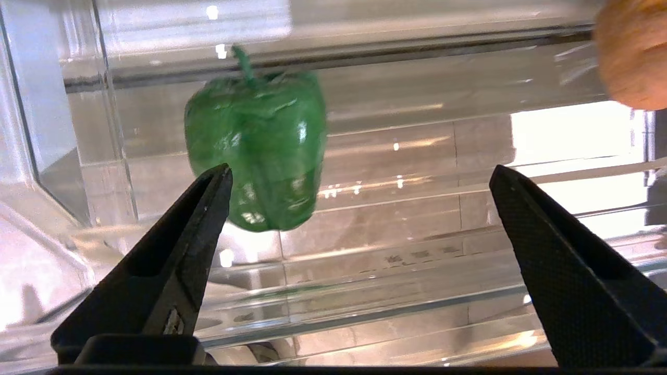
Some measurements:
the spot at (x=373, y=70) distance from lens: 306 millimeters
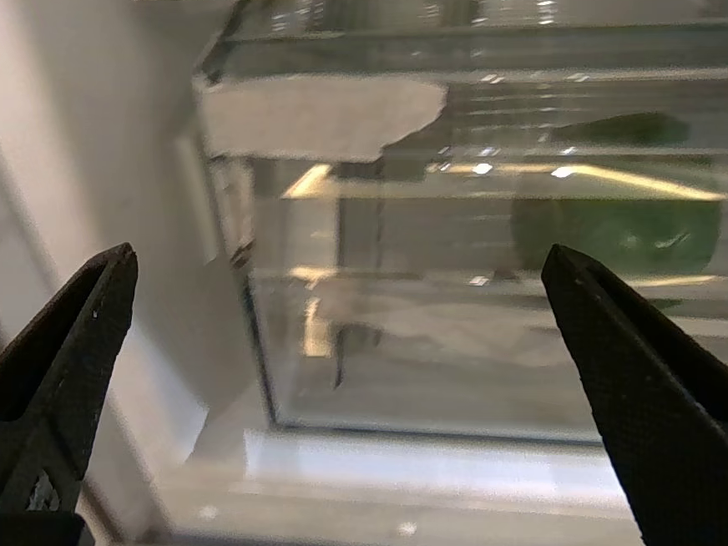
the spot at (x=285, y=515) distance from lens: 234 millimeters
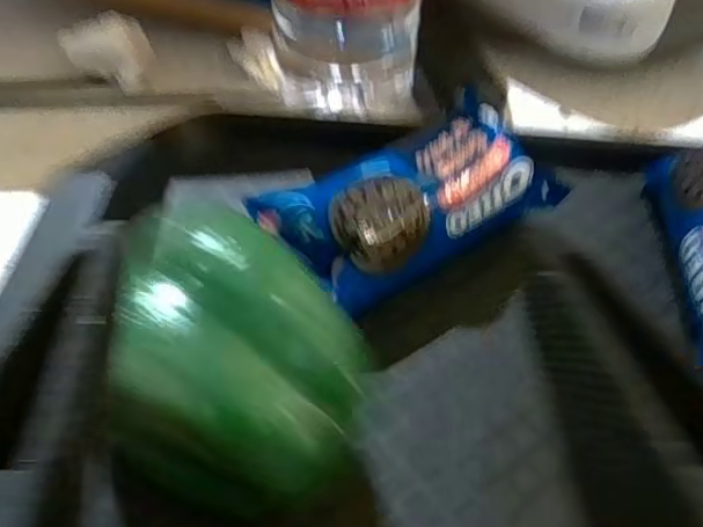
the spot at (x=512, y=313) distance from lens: 289 millimeters
